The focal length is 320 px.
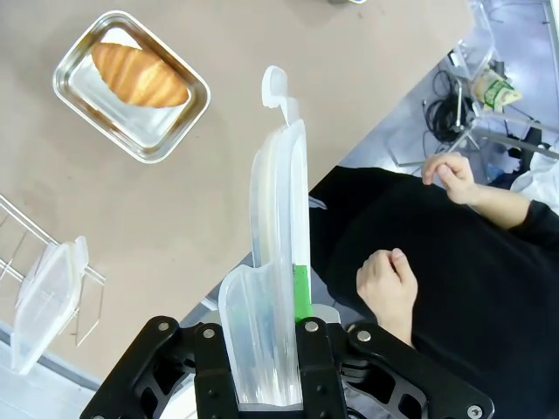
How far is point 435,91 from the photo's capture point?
179.5cm

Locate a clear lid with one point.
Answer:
(280, 193)

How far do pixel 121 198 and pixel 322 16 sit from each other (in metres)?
0.422

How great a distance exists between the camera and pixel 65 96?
32.4 centimetres

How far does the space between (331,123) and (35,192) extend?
0.481 m

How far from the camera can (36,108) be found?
316 mm

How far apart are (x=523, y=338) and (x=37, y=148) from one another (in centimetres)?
78.0

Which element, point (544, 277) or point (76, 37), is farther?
point (544, 277)

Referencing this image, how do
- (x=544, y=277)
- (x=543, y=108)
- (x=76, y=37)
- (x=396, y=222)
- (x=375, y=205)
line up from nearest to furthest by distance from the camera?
1. (x=76, y=37)
2. (x=544, y=277)
3. (x=396, y=222)
4. (x=375, y=205)
5. (x=543, y=108)

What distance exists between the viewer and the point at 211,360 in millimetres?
89

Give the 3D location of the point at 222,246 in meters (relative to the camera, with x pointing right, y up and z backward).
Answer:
(-0.094, -0.050, -0.519)

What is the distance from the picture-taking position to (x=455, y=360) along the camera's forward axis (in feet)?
1.438

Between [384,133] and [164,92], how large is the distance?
5.226 feet

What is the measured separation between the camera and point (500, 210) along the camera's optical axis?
0.522 m

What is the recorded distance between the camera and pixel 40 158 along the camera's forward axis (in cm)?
34.2

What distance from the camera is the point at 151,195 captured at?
43.7cm

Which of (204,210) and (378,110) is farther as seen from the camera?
(378,110)

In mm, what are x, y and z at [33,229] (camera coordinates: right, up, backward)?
(-357, -18, -366)
